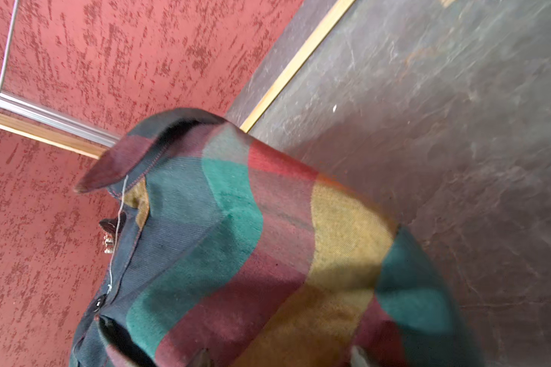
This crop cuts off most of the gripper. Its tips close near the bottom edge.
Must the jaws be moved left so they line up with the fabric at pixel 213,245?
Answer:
yes
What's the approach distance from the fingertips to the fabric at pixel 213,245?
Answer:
6.3 cm
